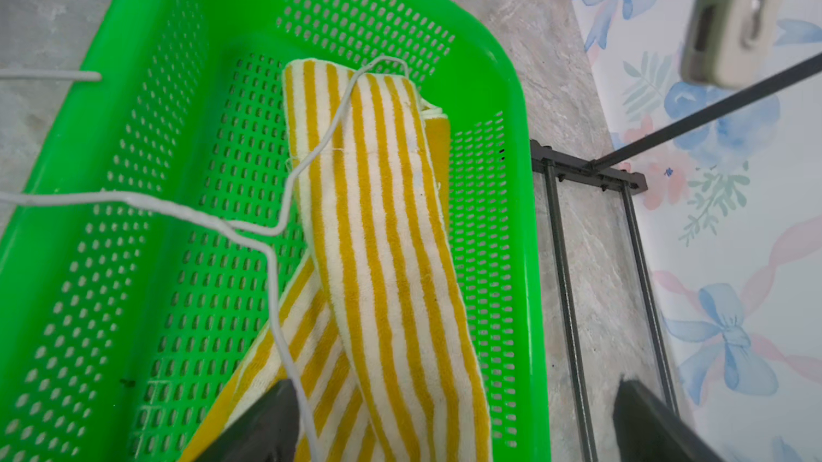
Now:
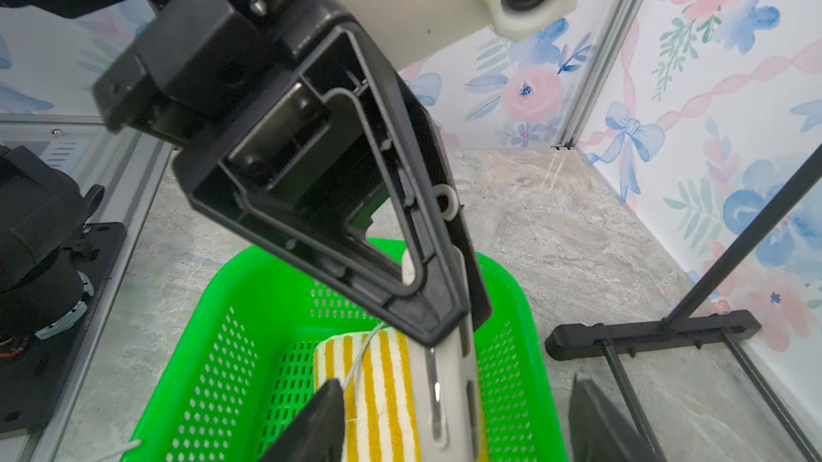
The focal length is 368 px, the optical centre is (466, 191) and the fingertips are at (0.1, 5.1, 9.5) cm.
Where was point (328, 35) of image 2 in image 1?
out of view
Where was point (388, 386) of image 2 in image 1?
[379, 130]
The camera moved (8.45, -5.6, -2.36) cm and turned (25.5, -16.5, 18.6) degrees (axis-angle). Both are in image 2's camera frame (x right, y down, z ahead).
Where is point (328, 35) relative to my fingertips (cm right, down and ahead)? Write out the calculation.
Match in image 1: out of view, so can't triangulate
Depth by eye ~ 9.9 cm
Right of the camera ~ -3.7 cm
Down from the camera ~ -3.9 cm
From the fingertips = (right, down, depth) - fingertips = (-3.7, -3.9, 9.9) - (0.1, 5.1, 9.5) = (-3.8, -9.0, 0.4) cm
Would the fingertips close on that exact spot? no
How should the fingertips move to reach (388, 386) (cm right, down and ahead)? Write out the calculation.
Match in image 1: (379, 130)
Lens distortion: small
Corrected for the turn = (379, 130) rotated by (-25.5, 16.5, -18.6) degrees = (498, 309)
Disparity in x = 498 - 388 = 110 px
Pixels from centre = 498 - 466 = 32 px
Depth = (focal length * move right - pixels from centre * move ahead) / disparity = (368 * 8.45 - 32 * (-2.36)) / 110 = (3109.6 - (-75.52)) / 110 = 3185.12 / 110 = 29.0 cm
Right of the camera ~ -6.2 cm
Down from the camera ~ 14.3 cm
From the fingertips = (right, down, depth) - fingertips = (-6.2, 14.3, 29.0) - (0.1, 5.1, 9.5) = (-6.3, 9.2, 19.5) cm
Would the fingertips close on that exact spot? no
